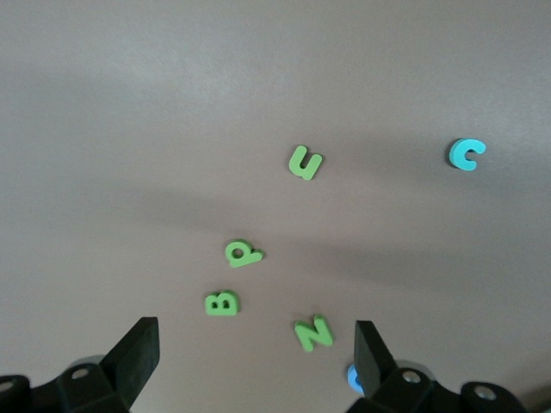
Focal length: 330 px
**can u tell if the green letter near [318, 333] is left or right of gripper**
Confirmed: right.

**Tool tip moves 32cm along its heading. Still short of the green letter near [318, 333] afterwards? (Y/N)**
N.

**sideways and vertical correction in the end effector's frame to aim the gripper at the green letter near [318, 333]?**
Move 5.0cm right and 7.2cm down.

